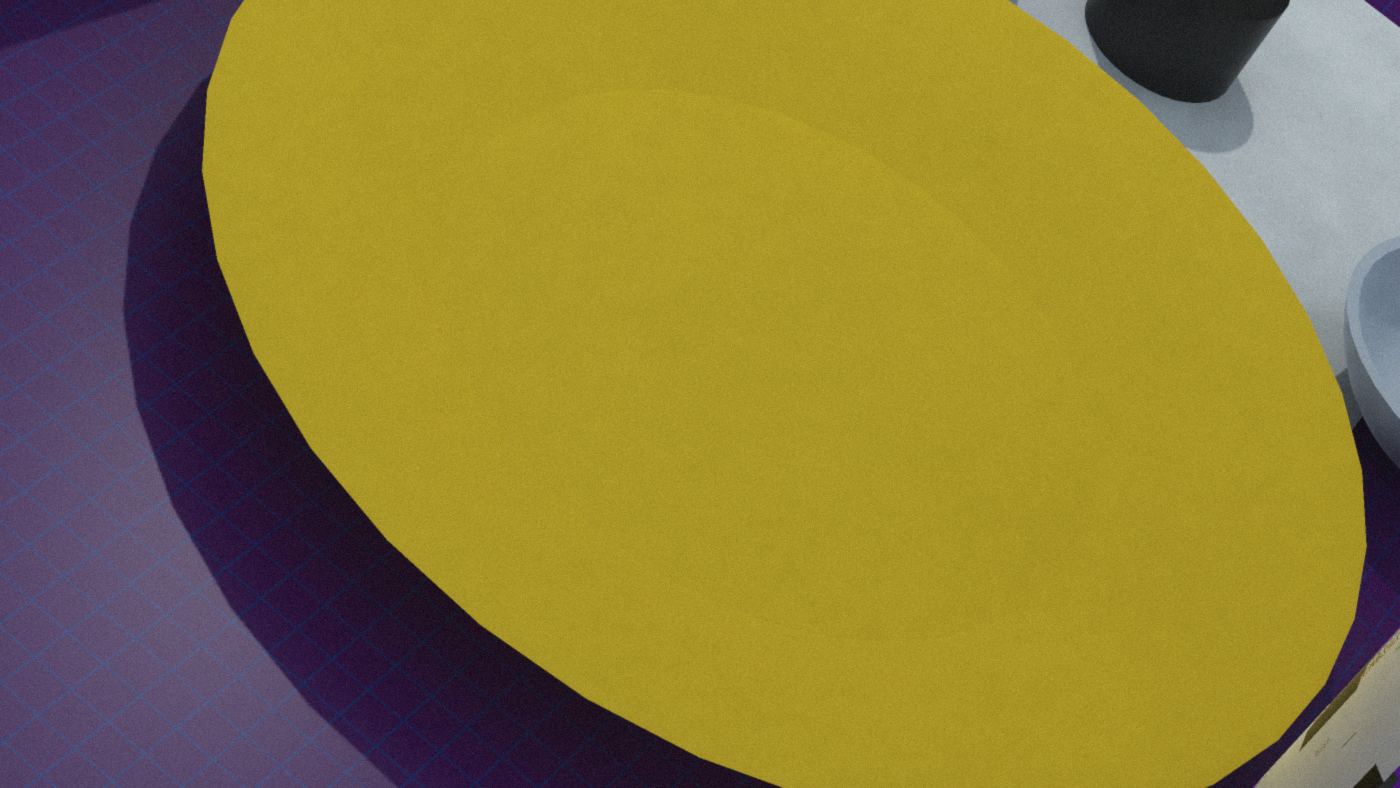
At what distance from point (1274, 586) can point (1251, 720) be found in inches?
1.73

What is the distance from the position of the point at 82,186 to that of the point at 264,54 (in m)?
0.045

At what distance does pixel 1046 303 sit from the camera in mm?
727

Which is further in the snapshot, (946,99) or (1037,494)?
(946,99)

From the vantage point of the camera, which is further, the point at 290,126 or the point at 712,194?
the point at 712,194

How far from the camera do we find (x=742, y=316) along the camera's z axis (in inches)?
26.92

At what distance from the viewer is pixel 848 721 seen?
60.8cm

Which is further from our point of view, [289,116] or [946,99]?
[946,99]

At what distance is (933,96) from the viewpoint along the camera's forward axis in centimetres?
74.9

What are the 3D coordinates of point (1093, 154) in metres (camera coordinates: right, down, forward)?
(0.090, -0.055, 0.750)

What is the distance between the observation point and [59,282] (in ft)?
2.027

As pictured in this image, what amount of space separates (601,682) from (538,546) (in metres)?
0.040

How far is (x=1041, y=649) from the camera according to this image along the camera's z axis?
650mm

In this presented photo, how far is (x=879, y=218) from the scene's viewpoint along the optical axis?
0.723m

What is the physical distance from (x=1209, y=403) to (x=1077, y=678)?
0.312 feet

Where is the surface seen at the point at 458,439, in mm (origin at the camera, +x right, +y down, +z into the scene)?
(-46, 9, 621)

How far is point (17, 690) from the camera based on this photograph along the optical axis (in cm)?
55.4
